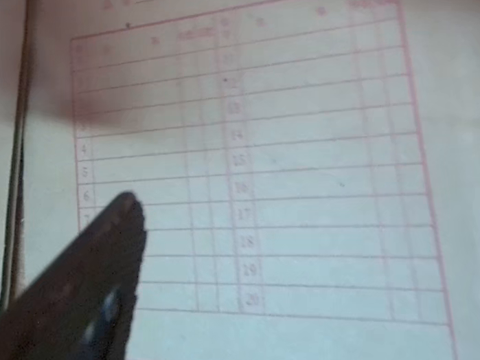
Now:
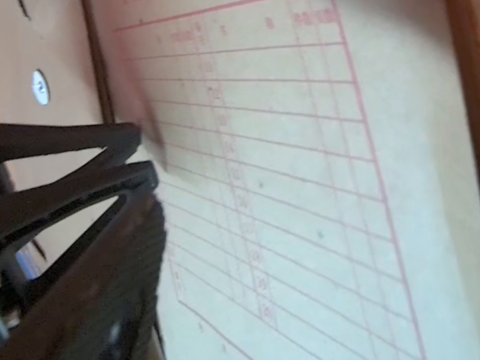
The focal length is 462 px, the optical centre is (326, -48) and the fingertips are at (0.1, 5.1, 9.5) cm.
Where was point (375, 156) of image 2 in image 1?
[419, 117]
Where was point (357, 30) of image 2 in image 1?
[416, 8]
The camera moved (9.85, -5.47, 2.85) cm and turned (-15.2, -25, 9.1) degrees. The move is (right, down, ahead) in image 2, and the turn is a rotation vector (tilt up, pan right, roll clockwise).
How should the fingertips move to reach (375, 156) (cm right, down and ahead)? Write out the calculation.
In image 1: (419, 117)
Lens distortion: small
With the camera's turn undone = (419, 117) rotated by (15.2, 25, -9.1) degrees = (674, -29)
Shift in x = 674 - 375 = 299 px
Pixels from centre = 674 - 326 = 348 px
Depth = (focal length * move right - pixels from centre * move ahead) / shift = (462 * 9.85 - 348 * 2.85) / 299 = (4550.7 - 991.8) / 299 = 3558.9 / 299 = 11.9 cm
Right of the camera ≈ 1.3 cm
Down from the camera ≈ 4.9 cm
Offset = (right, down, depth) - fingertips = (1.3, 4.9, 11.9) - (0.1, 5.1, 9.5) = (1.2, -0.2, 2.4) cm
Is that point where the fingertips would close? no
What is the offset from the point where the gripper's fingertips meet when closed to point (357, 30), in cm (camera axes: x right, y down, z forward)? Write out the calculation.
In image 1: (416, 8)
Lens distortion: small
With the camera's turn undone = (416, 8) rotated by (15.2, 25, -9.1) degrees = (663, -156)
Shift in x = 663 - 357 = 306 px
Pixels from centre = 663 - 326 = 337 px
Depth = (focal length * move right - pixels from centre * move ahead) / shift = (462 * 9.85 - 337 * 2.85) / 306 = (4550.7 - 960.45) / 306 = 3590.25 / 306 = 11.7 cm
Right of the camera = (x - centre x) * depth / focal length = (357 - 326) * 11.7 / 462 = 0.8 cm
Down from the camera = (y - centre y) * depth / focal length = (30 - (-48)) * 11.7 / 462 = 2.0 cm
Offset = (right, down, depth) - fingertips = (0.8, 2.0, 11.7) - (0.1, 5.1, 9.5) = (0.7, -3.1, 2.2) cm
Is that point where the fingertips would close? no
